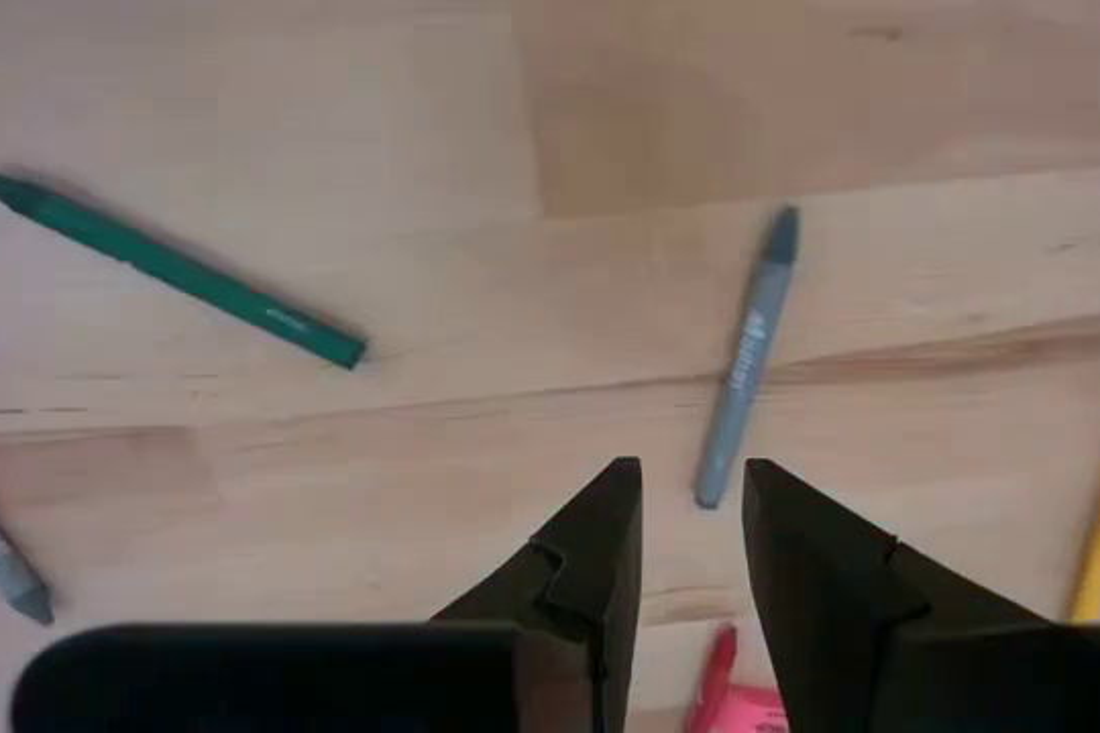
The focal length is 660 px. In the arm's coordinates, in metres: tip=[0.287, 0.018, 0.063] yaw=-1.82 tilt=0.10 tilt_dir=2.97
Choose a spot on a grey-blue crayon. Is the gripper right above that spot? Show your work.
Grey-blue crayon: pixel (771, 284)
Spot straight below the gripper: (674, 316)
Offset right in the image ≈ 0.025 m
Offset up in the image ≈ 0.010 m
Image right, in the arm's axes = (cos(yaw), sin(yaw)) = (cos(-1.82), sin(-1.82)) = (-0.247, -0.969)
Image up, in the arm's axes = (-sin(yaw), cos(yaw)) = (0.969, -0.247)
Move = offset right · image right + offset up · image up = 0.025 · (-0.247, -0.969) + 0.010 · (0.969, -0.247) = (0.004, -0.027) m
Goal = tip + move = (0.287, 0.018) + (0.004, -0.027) = (0.291, -0.009) m
Distance to move = √(0.004² + (-0.027)²) = 0.027 m
Lined up (within 0.02 m)? 0.027 ≥ 0.02, so no
